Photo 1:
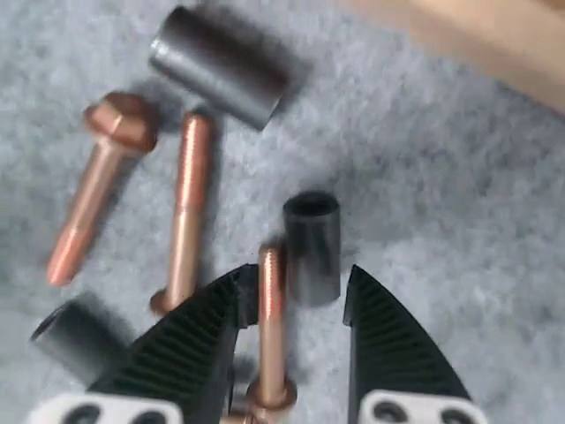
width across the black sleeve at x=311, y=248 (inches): 0.7
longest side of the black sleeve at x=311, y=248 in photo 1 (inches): 1.5
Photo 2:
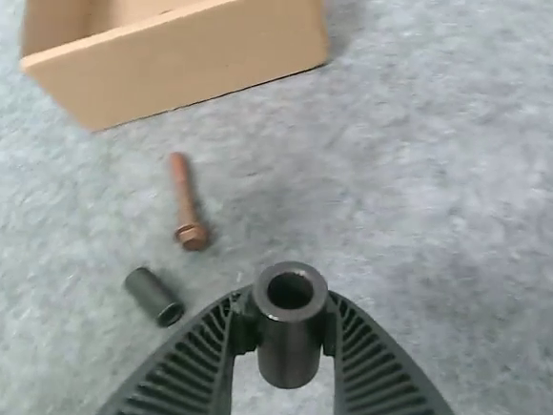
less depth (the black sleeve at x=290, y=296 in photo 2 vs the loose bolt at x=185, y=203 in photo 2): black sleeve
